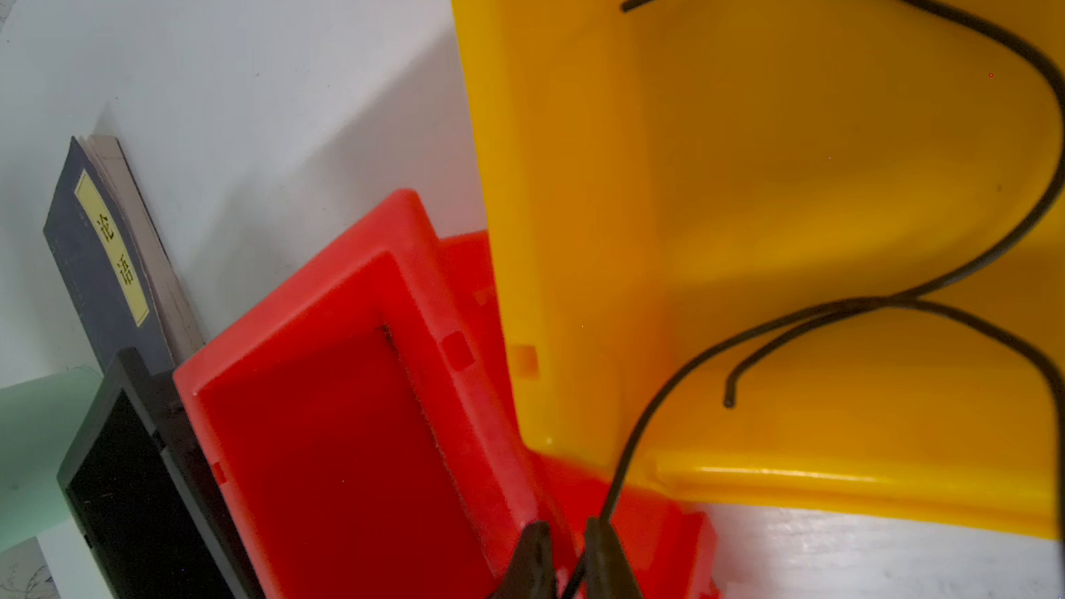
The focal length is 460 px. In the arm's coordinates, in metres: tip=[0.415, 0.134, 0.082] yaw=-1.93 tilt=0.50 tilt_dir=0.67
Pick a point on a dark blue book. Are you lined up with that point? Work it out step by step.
Dark blue book: pixel (103, 239)
Going straight down, the gripper lands at: (583, 515)
Gap right in the image ≈ -0.359 m
Gap up in the image ≈ 0.030 m
Image right, in the arm's axes = (cos(yaw), sin(yaw)) = (cos(-1.93), sin(-1.93)) = (-0.352, -0.936)
Image up, in the arm's axes = (-sin(yaw), cos(yaw)) = (0.936, -0.352)
Move = gap right * image right + gap up * image up = -0.359 * (-0.352, -0.936) + 0.030 * (0.936, -0.352) = (0.154, 0.325) m
Goal = tip + move = (0.415, 0.134) + (0.154, 0.325) = (0.569, 0.459) m
Length of the move = sqrt(0.154^2 + 0.325^2) = 0.360 m
Lined up (within 0.02 m)? 0.360 >= 0.02, so no
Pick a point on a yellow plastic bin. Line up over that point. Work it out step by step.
Yellow plastic bin: pixel (759, 147)
Going straight down, the gripper lands at: (583, 515)
Gap right in the image ≈ 0.027 m
Gap up in the image ≈ 0.078 m
Image right, in the arm's axes = (cos(yaw), sin(yaw)) = (cos(-1.93), sin(-1.93)) = (-0.352, -0.936)
Image up, in the arm's axes = (-sin(yaw), cos(yaw)) = (0.936, -0.352)
Move = gap right * image right + gap up * image up = 0.027 * (-0.352, -0.936) + 0.078 * (0.936, -0.352) = (0.064, -0.053) m
Goal = tip + move = (0.415, 0.134) + (0.064, -0.053) = (0.479, 0.081) m
Length of the move = sqrt(0.064^2 + (-0.053)^2) = 0.083 m
Lined up before the move (within 0.02 m)? 0.083 >= 0.02, so no
